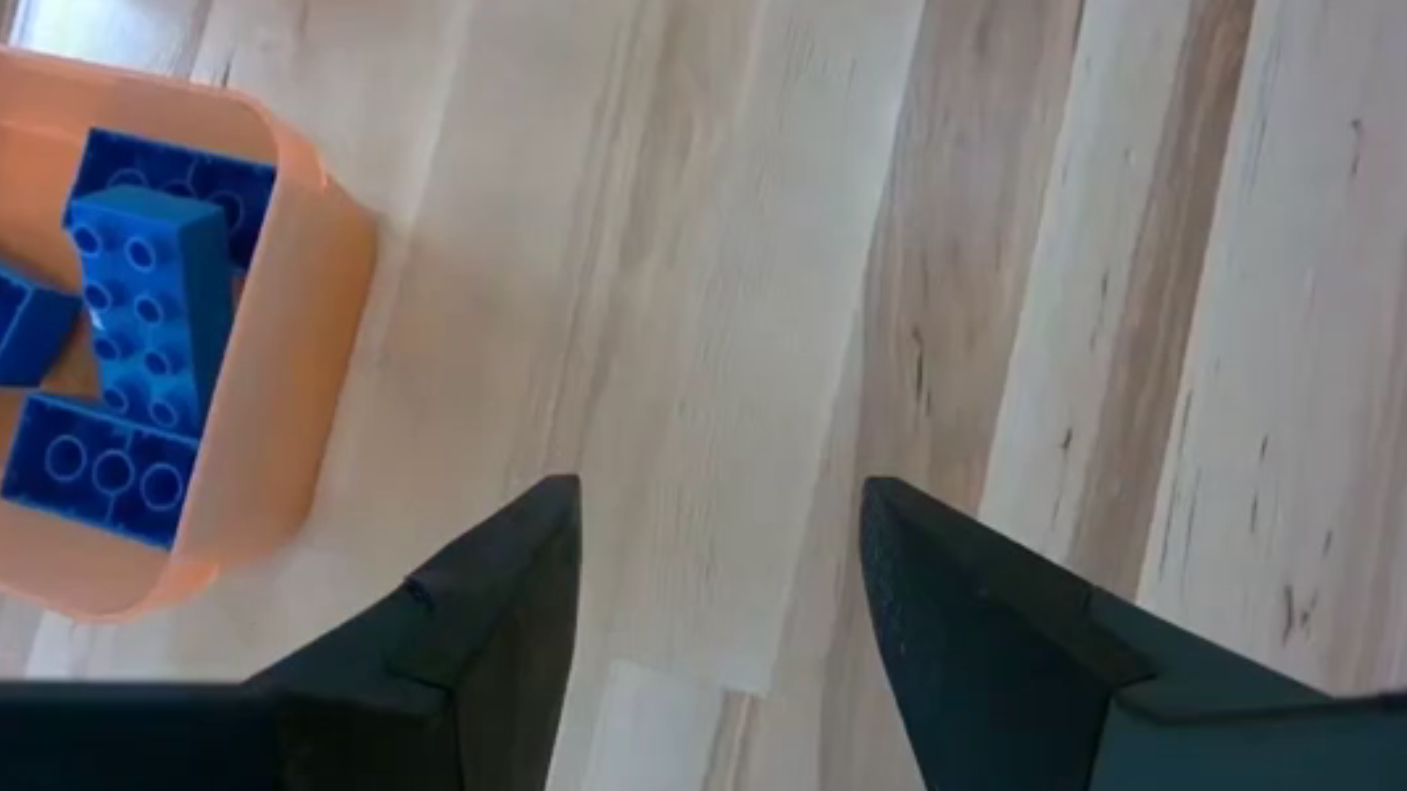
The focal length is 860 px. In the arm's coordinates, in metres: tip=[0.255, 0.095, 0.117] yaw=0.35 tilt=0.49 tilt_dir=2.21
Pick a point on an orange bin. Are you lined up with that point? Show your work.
Orange bin: pixel (296, 349)
Going straight down, the gripper lands at: (766, 495)
Gap right in the image ~ -0.121 m
Gap up in the image ~ 0.039 m
Image right, in the arm's axes = (cos(yaw), sin(yaw)) = (cos(0.35), sin(0.35)) = (0.939, 0.343)
Image up, in the arm's axes = (-sin(yaw), cos(yaw)) = (-0.343, 0.939)
Move = gap right * image right + gap up * image up = -0.121 * (0.939, 0.343) + 0.039 * (-0.343, 0.939) = (-0.127, -0.005) m
Goal = tip + move = (0.255, 0.095) + (-0.127, -0.005) = (0.128, 0.090) m
Length of the move = sqrt((-0.127)**2 + (-0.005)**2) = 0.127 m
Lined up (within 0.02 m)? 0.127 >= 0.02, so no
